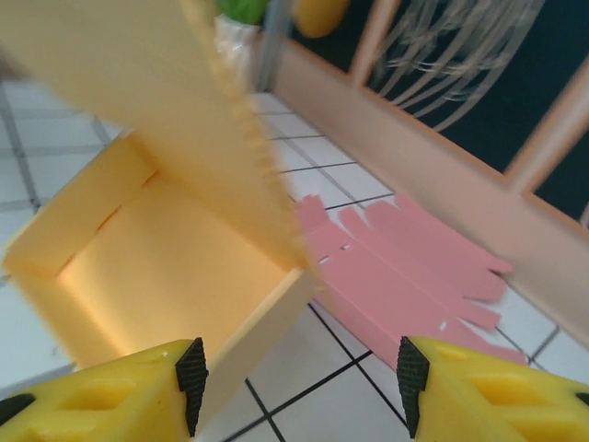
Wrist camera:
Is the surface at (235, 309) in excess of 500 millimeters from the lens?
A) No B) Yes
A
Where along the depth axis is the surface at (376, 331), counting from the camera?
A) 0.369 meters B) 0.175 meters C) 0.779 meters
A
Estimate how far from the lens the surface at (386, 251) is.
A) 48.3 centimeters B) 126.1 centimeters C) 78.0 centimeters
A
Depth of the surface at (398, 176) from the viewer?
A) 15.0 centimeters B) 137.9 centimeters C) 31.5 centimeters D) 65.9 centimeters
D
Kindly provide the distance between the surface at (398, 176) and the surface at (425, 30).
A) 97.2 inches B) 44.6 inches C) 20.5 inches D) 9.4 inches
D
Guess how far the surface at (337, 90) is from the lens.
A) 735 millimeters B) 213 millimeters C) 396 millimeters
A
